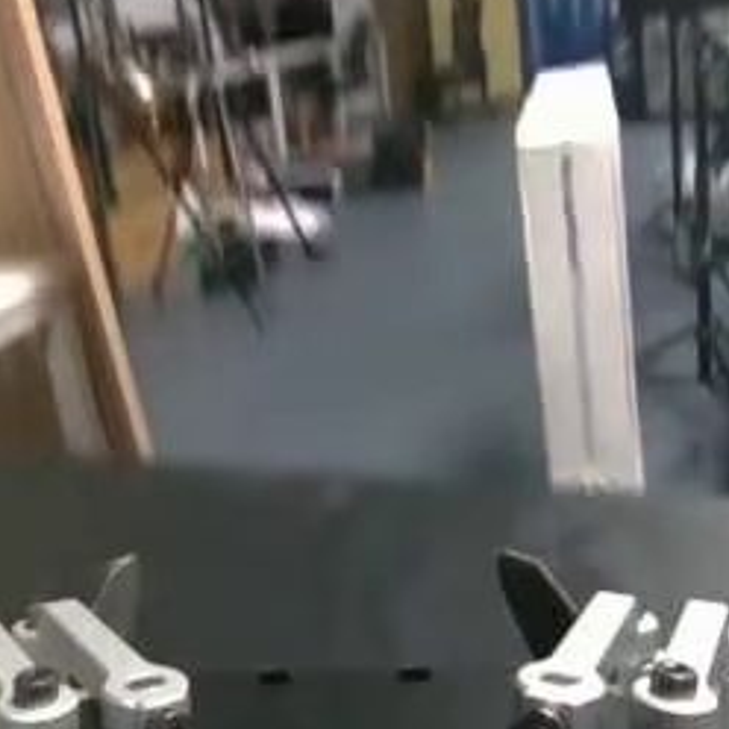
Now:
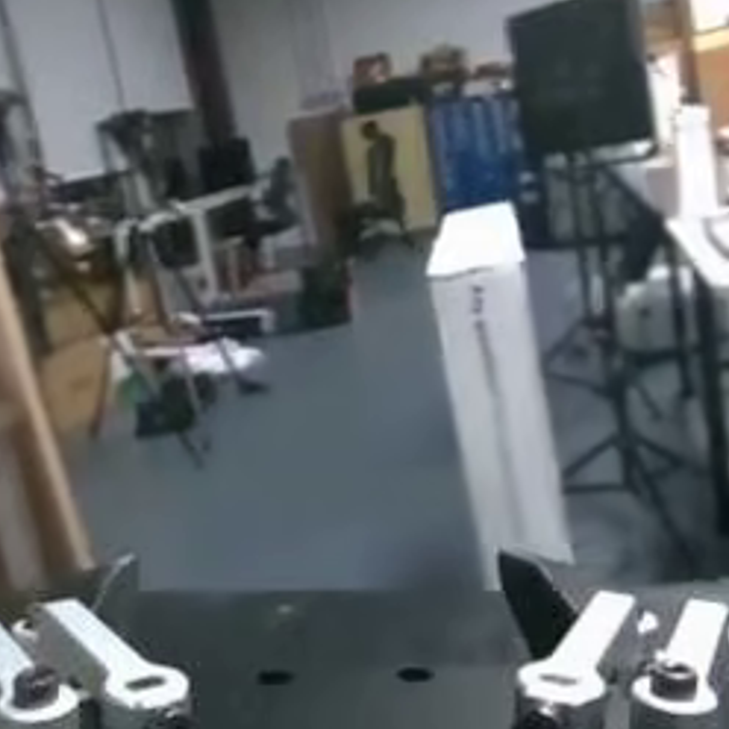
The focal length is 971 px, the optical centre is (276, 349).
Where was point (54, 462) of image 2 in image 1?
[110, 320]
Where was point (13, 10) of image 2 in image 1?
out of view
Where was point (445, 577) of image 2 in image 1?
[504, 461]
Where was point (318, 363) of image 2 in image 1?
[387, 230]
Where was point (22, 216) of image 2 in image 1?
[90, 62]
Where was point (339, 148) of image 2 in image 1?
[423, 4]
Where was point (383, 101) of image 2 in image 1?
out of view
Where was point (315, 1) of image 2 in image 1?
out of view
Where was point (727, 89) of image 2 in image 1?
out of view
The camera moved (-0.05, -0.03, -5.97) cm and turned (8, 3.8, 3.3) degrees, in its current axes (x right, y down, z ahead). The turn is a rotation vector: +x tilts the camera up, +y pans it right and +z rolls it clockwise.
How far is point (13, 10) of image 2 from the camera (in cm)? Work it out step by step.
Same point in image 1: out of view, so can't triangulate
Estimated depth ~ 605.2 cm
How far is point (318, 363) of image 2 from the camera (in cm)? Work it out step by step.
Same point in image 1: (387, 230)
Lens distortion: small
Corrected for the turn = (387, 230) rotated by (-8, -3.8, -3.3) degrees = (318, 362)
Shift in y = 362 - 363 = -1 px, too small to triangulate
Estimated depth ~ 467.0 cm
